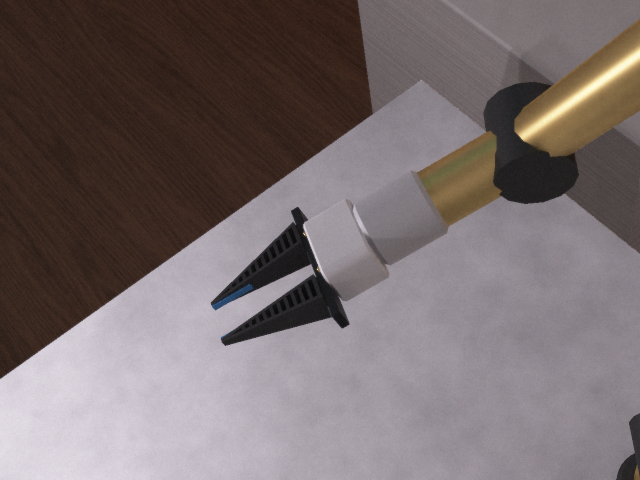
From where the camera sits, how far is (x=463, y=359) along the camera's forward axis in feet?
3.69

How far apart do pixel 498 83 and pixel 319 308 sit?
904mm

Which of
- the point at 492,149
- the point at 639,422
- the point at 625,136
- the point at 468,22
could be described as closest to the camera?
the point at 492,149

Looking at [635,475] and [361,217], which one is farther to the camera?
[635,475]

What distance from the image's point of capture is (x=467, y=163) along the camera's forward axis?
698 millimetres

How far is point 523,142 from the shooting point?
68.0 cm

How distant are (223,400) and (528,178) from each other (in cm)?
53.3

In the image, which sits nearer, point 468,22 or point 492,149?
point 492,149

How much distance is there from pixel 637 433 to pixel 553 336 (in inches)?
8.03

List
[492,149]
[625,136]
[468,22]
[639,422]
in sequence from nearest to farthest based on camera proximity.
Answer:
[492,149] < [639,422] < [625,136] < [468,22]

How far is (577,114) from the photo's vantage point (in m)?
0.63

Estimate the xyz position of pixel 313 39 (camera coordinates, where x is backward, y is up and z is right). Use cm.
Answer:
(-259.5, 46.0, -1.5)

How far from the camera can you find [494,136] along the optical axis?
2.294 ft

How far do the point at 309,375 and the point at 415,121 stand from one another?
13.46 inches

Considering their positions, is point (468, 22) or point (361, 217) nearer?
point (361, 217)

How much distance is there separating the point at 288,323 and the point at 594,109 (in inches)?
9.19

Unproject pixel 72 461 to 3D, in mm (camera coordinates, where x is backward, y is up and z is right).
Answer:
(-1117, -219, -245)

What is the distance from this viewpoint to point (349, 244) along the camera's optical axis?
0.71 m

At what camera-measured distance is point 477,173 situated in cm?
69.6

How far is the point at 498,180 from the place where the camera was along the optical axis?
0.69 metres

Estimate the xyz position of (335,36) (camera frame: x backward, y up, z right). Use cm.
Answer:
(-259.1, 46.6, 3.6)

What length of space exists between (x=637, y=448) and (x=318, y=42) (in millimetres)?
1787

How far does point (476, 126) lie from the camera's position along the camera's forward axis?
128.9 centimetres
